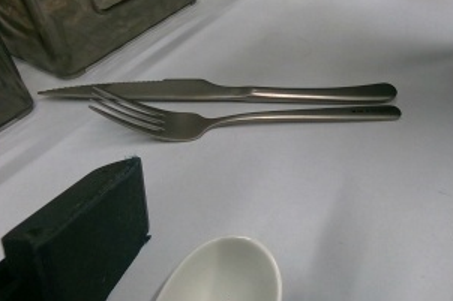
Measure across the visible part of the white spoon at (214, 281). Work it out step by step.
Actual span ≈ 4.8 cm
Edges: (167, 281), (281, 281)
Apparent span = 281 − 167 = 114 px
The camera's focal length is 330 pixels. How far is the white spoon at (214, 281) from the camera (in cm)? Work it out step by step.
Distance = focal length × actual span / apparent span = 330 × 4.8 / 114 = 13.9 cm
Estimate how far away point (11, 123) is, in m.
0.183
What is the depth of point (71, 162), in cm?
17.1
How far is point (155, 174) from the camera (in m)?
0.172
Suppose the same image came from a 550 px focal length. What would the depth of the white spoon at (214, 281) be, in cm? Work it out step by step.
Distance = focal length × actual span / apparent span = 550 × 4.8 / 114 = 23.2 cm
